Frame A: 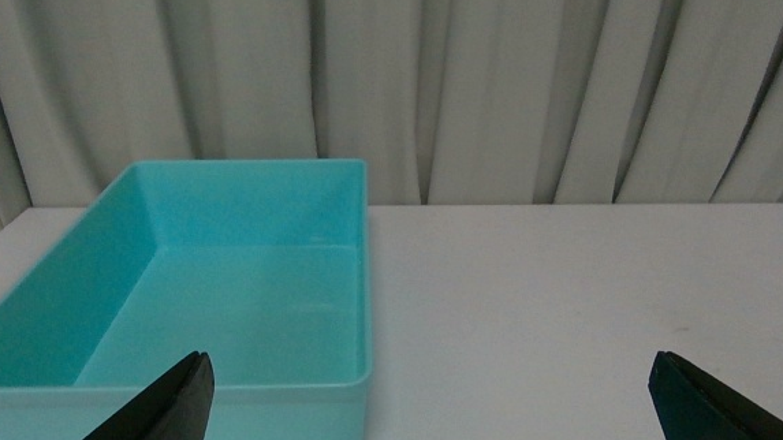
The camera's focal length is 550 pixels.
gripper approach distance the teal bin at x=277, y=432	132 mm.
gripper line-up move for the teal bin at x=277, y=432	62 mm to the left / 174 mm down.
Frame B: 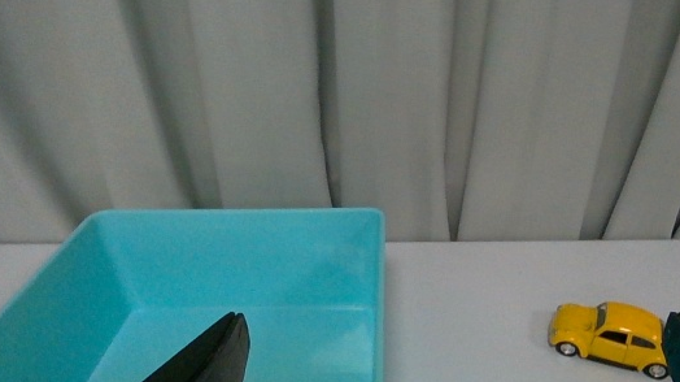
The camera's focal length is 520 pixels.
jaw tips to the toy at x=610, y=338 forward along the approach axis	225 mm.
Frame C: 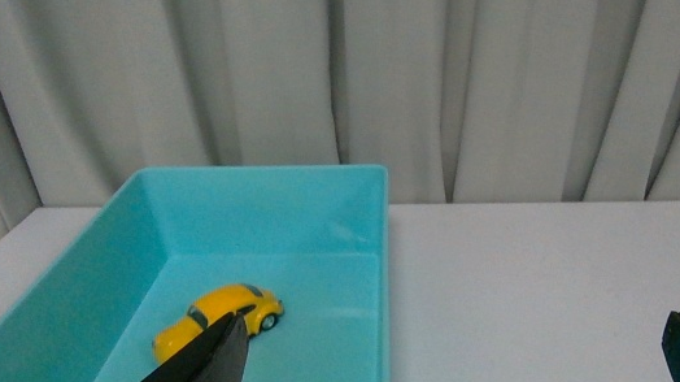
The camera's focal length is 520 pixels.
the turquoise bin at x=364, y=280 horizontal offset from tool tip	43 mm to the left.
